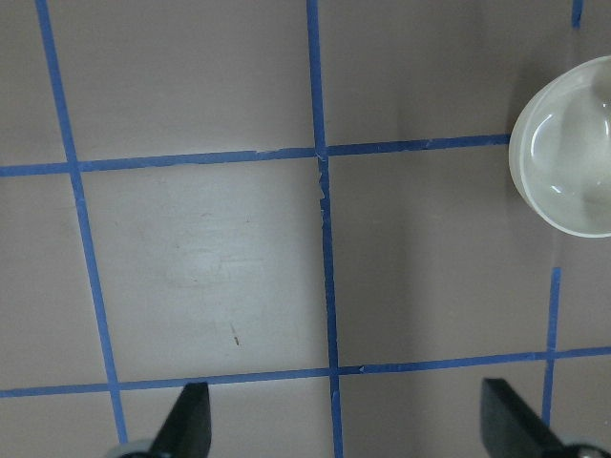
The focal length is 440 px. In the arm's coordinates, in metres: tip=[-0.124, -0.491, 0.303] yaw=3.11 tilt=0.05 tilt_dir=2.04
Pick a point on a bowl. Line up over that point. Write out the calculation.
Bowl: pixel (560, 138)
Where the gripper would land: (314, 241)
Error right in the picture ≈ 0.242 m
Error up in the picture ≈ 0.097 m
Picture right, in the arm's axes = (cos(yaw), sin(yaw)) = (cos(3.11), sin(3.11)) = (-1.000, 0.032)
Picture up, in the arm's axes = (-sin(yaw), cos(yaw)) = (-0.032, -1.000)
Move = error right × picture right + error up × picture up = 0.242 × (-1.000, 0.032) + 0.097 × (-0.032, -1.000) = (-0.245, -0.089) m
New position = tip + move = (-0.124, -0.491) + (-0.245, -0.089) = (-0.369, -0.580) m
Distance to move = √((-0.245)² + (-0.089)²) = 0.261 m
Lined up before moving (within 0.02 m)? 0.261 ≥ 0.02, so no
